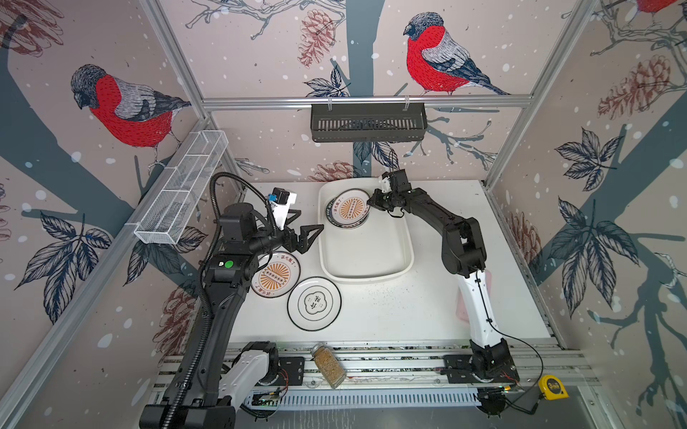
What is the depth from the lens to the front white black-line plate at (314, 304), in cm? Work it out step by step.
True size ~ 18.3 cm
Opposite edges: (295, 284), (333, 323)
Apparent size = sqrt((333 - 295)**2 + (323 - 284)**2) = 54 px
Focal length ~ 260 px
Depth = focal length * true size / apparent size = 260 * 18.3 / 54 = 88.1 cm
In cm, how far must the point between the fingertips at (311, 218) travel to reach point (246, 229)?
19.5
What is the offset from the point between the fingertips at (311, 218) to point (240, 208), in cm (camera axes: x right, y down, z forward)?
-12.2, -2.8, -15.7
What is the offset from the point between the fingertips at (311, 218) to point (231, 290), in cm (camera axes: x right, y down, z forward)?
-10.8, 11.8, -22.9
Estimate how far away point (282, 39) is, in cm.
81.7
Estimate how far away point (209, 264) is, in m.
0.49
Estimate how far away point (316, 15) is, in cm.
77.8
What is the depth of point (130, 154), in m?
0.69
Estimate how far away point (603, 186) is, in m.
0.68
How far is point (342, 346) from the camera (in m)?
0.82
